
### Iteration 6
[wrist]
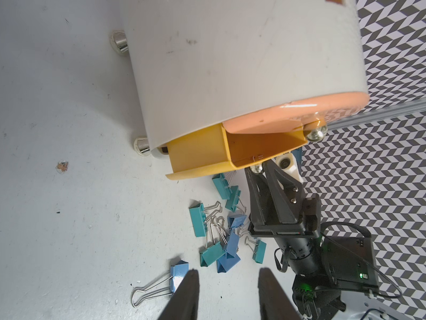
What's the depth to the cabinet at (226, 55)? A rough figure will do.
12 centimeters.
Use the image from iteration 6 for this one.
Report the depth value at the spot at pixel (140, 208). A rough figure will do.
25 centimeters.
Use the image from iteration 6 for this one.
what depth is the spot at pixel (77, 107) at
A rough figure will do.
21 centimeters.

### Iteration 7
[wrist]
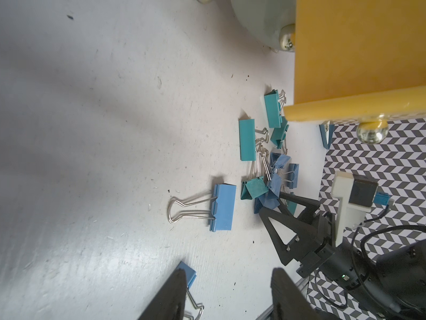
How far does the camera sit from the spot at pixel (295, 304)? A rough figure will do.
6 centimeters.
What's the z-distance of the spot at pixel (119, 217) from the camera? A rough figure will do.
13 centimeters.

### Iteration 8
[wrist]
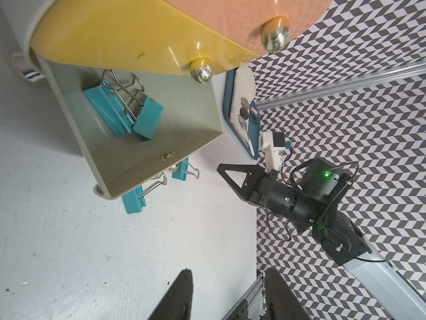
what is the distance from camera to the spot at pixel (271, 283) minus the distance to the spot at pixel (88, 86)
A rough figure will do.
-13 centimeters.
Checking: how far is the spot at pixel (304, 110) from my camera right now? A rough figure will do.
79 centimeters.
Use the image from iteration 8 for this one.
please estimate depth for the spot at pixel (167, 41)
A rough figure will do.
13 centimeters.
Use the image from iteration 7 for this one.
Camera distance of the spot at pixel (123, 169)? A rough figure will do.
13 centimeters.
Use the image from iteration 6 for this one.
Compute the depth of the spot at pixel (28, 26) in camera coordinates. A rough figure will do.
19 centimeters.
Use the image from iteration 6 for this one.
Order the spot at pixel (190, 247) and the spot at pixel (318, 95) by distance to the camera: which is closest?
The spot at pixel (318, 95).
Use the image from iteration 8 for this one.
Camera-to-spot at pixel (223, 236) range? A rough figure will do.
50 centimeters.
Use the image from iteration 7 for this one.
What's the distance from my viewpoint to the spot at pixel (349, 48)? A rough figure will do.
8 centimeters.
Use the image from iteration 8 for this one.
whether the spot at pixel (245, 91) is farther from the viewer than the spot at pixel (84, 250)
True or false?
True.
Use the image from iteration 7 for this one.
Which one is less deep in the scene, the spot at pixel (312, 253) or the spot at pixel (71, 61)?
The spot at pixel (71, 61).
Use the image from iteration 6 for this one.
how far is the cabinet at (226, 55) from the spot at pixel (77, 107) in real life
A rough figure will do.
19 centimeters.
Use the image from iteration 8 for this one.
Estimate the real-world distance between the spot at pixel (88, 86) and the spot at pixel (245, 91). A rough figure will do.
55 centimeters.
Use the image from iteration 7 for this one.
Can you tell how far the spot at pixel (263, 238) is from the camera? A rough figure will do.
33 centimeters.
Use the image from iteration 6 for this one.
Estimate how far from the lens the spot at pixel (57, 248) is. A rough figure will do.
18 centimeters.
